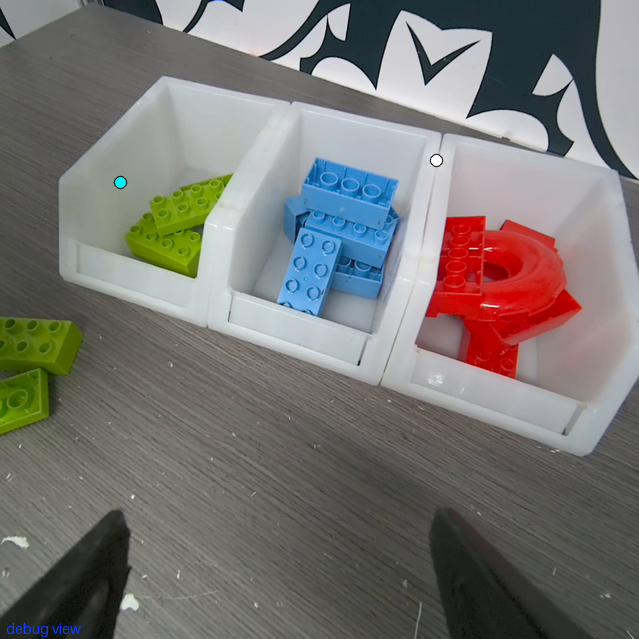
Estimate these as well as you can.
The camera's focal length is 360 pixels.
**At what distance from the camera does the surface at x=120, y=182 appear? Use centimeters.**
The depth is 28.7 centimeters.

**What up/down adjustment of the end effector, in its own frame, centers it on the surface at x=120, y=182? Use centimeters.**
Around 5.2 centimeters up, I think.

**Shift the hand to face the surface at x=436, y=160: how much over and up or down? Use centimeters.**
Just 11.1 centimeters right and 6.9 centimeters up.

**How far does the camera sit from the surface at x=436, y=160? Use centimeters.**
Approximately 25.4 centimeters.

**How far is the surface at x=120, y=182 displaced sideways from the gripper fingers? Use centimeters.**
It comes to 12.8 centimeters left.

